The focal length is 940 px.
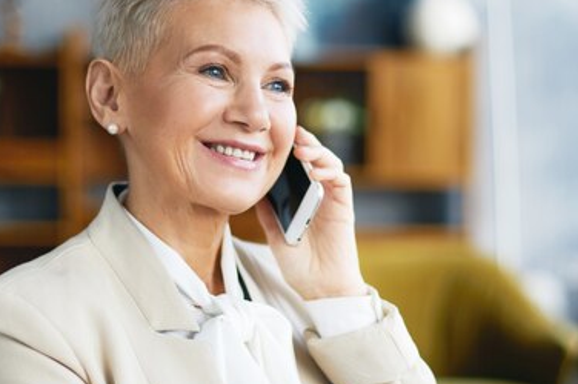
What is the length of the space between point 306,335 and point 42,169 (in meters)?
3.66

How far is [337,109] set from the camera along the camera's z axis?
432 centimetres

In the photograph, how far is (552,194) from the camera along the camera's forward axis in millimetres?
4520

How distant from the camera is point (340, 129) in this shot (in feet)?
14.2

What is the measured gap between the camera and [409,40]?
177 inches

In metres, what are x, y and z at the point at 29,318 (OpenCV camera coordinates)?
(-0.21, 0.11, 0.79)

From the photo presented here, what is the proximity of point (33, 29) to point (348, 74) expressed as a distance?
154 cm

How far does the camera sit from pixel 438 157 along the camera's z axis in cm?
424

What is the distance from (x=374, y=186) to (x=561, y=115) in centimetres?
96

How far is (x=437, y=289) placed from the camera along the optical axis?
2.86 metres

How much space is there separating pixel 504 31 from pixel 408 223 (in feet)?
3.38

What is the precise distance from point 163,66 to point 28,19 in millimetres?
4032

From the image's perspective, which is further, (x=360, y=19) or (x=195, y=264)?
(x=360, y=19)

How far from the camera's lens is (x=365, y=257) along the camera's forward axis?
2581 millimetres

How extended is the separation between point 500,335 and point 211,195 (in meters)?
2.08

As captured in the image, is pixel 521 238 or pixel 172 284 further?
pixel 521 238

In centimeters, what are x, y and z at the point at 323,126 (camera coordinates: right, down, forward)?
(16, -30, 431)

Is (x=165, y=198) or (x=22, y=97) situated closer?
(x=165, y=198)

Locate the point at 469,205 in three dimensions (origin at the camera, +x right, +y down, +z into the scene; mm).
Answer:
(830, 60, 4312)

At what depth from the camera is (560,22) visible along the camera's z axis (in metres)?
4.50

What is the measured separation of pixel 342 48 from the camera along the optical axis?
180 inches
